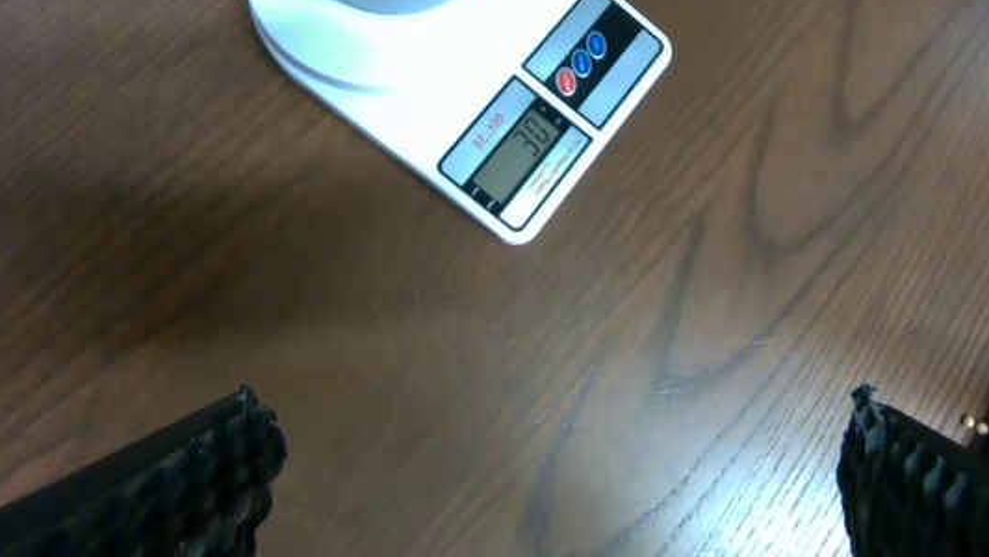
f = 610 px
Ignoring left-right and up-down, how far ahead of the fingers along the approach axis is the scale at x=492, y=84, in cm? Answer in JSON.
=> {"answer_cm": 25.1}
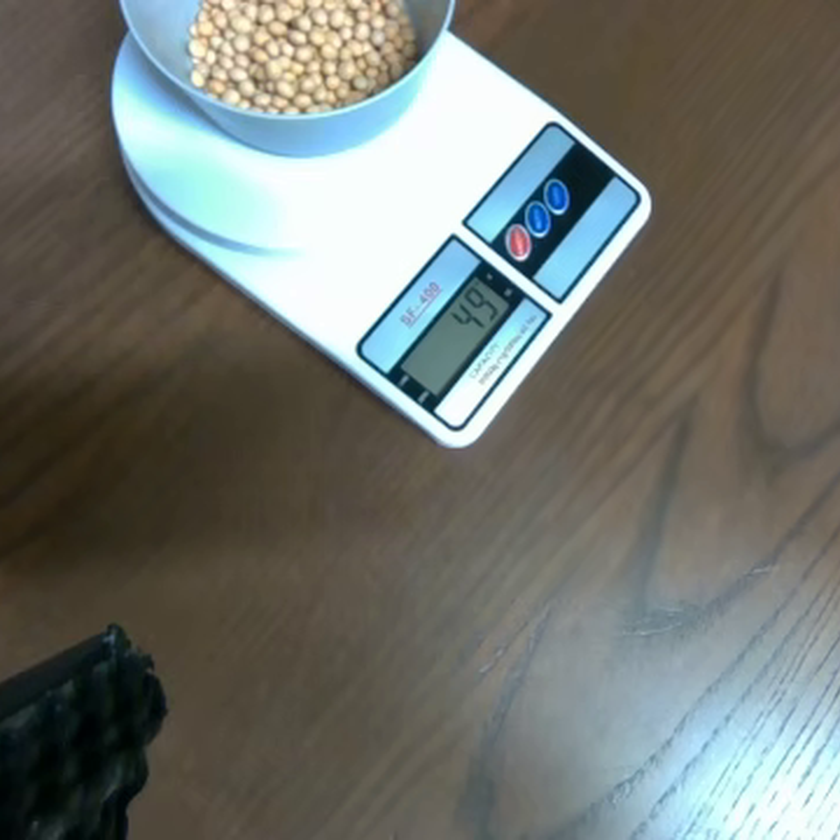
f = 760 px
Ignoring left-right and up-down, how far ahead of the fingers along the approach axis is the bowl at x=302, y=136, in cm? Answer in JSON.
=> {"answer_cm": 22.8}
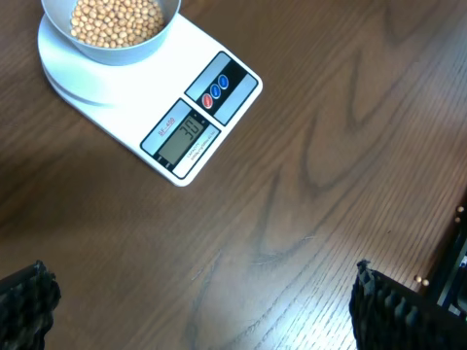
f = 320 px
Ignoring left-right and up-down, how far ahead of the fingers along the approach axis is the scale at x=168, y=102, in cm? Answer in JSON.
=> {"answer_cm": 25.2}
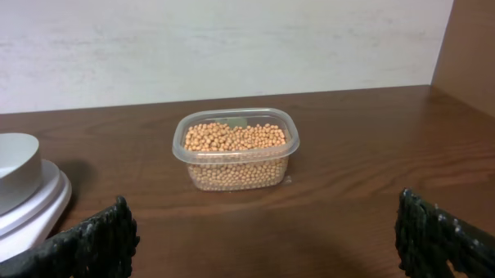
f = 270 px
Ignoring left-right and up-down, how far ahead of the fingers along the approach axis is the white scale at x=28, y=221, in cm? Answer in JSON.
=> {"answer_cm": 13.9}
